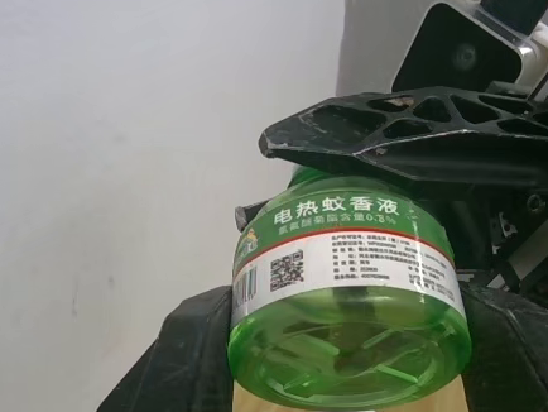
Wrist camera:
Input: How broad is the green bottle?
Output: That'd be about 3.8 cm.
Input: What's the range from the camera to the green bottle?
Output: Estimated at 7.5 cm.
